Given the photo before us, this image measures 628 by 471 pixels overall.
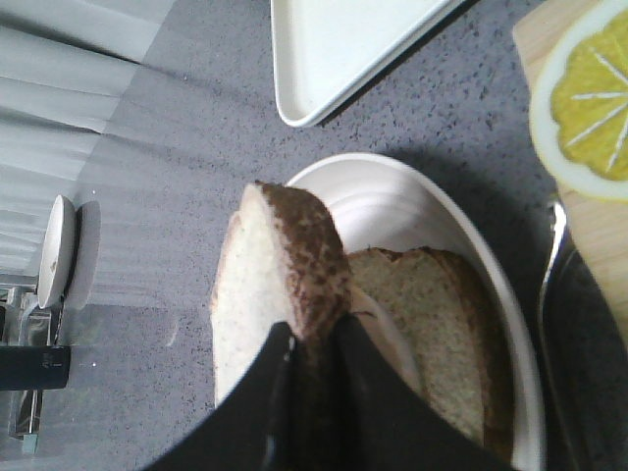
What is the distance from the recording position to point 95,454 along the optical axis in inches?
22.55

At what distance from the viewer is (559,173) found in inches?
5.48

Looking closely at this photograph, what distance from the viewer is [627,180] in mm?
125

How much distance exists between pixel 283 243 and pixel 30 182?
1.06m

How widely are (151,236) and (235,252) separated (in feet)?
1.27

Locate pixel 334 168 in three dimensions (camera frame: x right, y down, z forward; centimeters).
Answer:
(1.1, -2.6, 22.1)

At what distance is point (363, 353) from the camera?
9.4 cm

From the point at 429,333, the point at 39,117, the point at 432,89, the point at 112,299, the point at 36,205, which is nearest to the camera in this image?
the point at 429,333

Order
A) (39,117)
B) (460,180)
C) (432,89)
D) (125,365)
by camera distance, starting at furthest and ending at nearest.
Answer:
1. (39,117)
2. (125,365)
3. (432,89)
4. (460,180)

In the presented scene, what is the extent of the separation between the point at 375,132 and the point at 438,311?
0.354 feet

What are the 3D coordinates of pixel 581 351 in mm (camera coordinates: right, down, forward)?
(80, 38, 145)

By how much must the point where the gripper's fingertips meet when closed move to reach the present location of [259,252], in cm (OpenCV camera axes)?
(-1.8, -2.4, 2.1)

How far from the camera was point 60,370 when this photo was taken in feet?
2.50

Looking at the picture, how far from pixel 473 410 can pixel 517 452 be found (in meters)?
0.02

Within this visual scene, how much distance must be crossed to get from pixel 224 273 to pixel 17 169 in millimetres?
956

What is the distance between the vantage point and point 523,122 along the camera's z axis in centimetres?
17.5

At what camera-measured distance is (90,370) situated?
657 mm

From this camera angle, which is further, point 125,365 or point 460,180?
point 125,365

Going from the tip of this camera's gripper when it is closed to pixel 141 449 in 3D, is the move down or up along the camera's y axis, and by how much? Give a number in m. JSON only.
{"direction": "down", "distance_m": 0.173}

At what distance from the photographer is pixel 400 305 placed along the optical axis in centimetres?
17.9

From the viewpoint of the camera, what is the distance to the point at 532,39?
160 mm

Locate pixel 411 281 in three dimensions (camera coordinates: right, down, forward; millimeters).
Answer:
(37, 21, 177)

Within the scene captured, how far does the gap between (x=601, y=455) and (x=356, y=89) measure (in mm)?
184

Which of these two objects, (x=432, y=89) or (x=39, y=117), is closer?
(x=432, y=89)

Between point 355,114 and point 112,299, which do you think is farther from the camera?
point 112,299

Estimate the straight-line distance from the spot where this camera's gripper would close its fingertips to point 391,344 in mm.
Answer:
61

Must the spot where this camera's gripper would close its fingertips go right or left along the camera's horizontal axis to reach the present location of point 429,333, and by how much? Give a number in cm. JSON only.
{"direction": "right", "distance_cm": 3.8}
